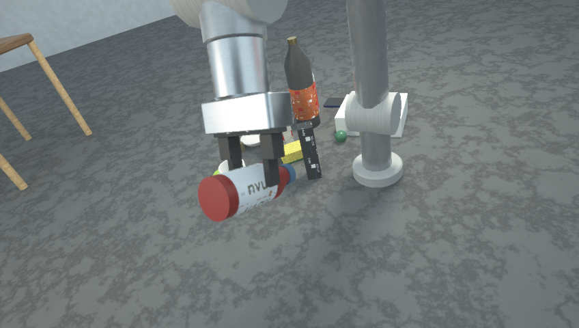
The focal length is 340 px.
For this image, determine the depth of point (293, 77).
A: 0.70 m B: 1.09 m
B

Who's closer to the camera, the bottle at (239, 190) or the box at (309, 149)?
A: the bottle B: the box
A

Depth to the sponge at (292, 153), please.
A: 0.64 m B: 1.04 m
B

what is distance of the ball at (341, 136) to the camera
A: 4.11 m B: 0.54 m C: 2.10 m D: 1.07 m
D

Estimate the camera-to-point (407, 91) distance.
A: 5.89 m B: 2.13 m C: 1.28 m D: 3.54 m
C

